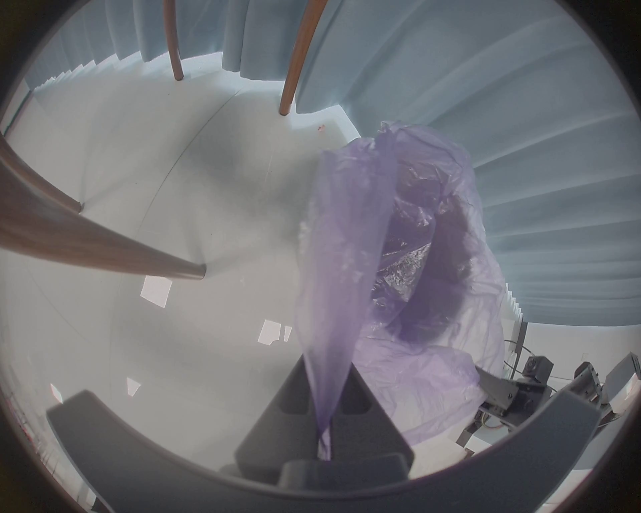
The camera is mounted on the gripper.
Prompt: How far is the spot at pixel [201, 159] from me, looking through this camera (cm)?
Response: Approximately 28.8 cm.

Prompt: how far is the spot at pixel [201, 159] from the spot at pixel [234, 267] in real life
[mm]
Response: ~239 mm

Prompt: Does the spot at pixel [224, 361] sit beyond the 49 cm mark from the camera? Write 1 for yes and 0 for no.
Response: 0

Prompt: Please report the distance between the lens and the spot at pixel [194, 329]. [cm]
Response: Around 26.8 cm.

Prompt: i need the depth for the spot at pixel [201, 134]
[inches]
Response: About 11.3 in from the camera.

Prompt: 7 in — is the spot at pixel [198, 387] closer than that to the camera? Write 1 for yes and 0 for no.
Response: 0

